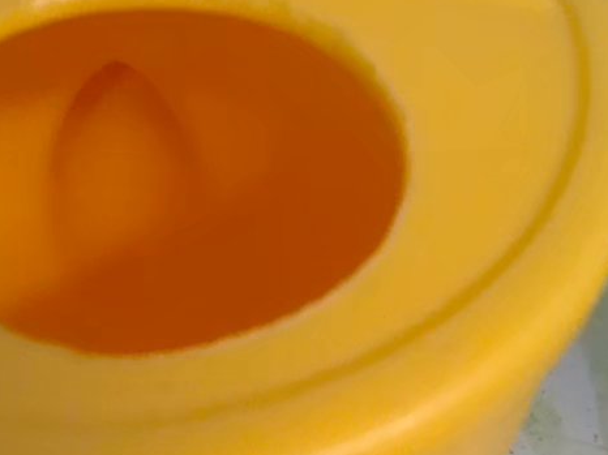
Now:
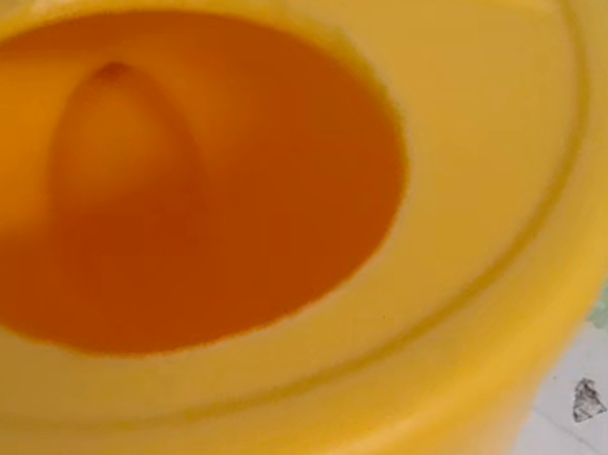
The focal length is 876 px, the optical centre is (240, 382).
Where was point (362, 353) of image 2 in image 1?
moved
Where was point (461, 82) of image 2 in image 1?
moved
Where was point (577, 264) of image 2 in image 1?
moved
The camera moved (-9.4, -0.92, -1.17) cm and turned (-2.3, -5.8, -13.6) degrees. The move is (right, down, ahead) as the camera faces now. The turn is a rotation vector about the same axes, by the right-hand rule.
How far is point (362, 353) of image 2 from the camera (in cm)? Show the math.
In image 1: it moved, so can't triangulate
Depth by eye ≈ 6.0 cm
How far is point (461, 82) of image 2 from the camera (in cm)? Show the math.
In image 1: it moved, so can't triangulate
Depth by eye ≈ 7.5 cm
